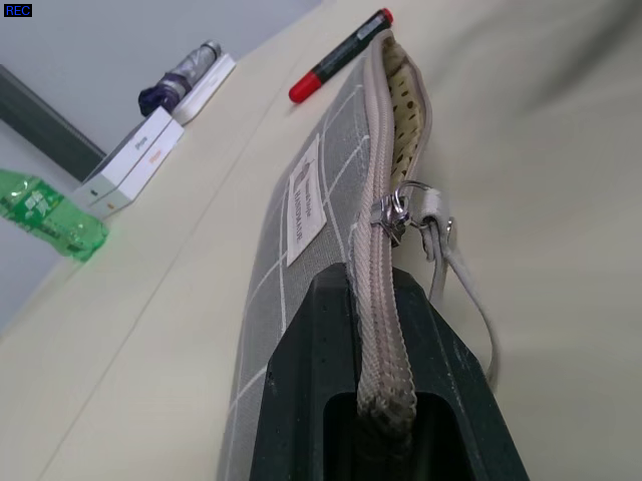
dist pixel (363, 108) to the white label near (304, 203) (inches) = 1.7
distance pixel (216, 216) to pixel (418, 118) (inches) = 9.2
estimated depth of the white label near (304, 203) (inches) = 6.2
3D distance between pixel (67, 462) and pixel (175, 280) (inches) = 5.0
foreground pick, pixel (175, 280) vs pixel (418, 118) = pixel (418, 118)
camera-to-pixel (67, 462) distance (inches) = 8.9
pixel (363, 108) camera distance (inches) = 5.2
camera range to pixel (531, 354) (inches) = 4.3
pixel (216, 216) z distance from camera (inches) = 13.0
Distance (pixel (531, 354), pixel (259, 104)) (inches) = 17.4
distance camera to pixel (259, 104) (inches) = 18.9
